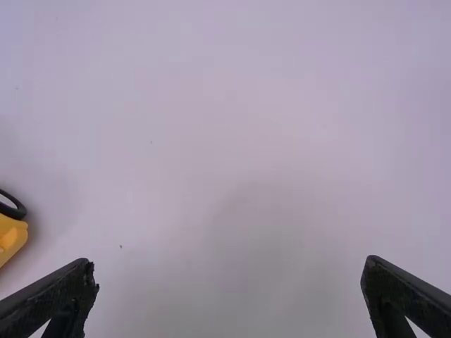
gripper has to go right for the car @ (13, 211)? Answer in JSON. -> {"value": false}
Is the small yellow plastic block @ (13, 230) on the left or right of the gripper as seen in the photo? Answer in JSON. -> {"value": "left"}
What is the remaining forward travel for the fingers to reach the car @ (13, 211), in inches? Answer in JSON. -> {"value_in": 1.7}
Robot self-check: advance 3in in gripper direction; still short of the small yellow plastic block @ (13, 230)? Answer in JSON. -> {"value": false}
